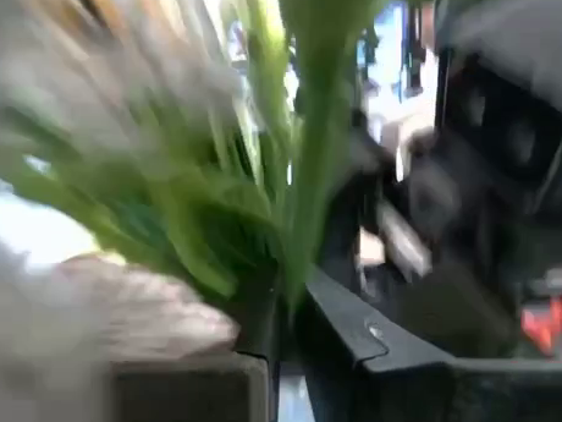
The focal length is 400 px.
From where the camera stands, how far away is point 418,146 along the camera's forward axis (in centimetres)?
14.1

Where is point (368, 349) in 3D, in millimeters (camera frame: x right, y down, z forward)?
(13, 21, 62)

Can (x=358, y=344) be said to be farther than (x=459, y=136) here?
No

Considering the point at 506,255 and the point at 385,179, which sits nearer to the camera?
the point at 506,255

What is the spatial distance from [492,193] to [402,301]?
0.046 meters

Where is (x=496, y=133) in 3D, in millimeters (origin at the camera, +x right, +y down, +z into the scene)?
(64, -23, 123)

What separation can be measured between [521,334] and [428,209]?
46 millimetres

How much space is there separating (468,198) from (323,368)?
0.084m

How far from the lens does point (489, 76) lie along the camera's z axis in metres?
0.115

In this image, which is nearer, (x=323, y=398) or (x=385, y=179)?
(x=323, y=398)

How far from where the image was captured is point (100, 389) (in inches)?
1.35

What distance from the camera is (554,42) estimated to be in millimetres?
104

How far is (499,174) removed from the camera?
0.127 metres

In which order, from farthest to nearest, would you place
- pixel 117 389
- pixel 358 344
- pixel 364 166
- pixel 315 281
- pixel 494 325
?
1. pixel 364 166
2. pixel 494 325
3. pixel 315 281
4. pixel 358 344
5. pixel 117 389

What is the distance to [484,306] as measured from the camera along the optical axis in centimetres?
11.4

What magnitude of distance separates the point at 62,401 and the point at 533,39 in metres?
0.127

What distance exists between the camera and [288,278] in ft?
0.303

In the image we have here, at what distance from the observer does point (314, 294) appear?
3.35 inches

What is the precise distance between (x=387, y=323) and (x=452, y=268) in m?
0.057

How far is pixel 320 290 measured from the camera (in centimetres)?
8.6

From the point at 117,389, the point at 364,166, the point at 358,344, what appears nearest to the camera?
the point at 117,389

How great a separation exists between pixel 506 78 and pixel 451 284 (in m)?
0.059

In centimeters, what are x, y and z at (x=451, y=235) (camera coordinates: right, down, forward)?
(5.5, 0.8, 13.2)
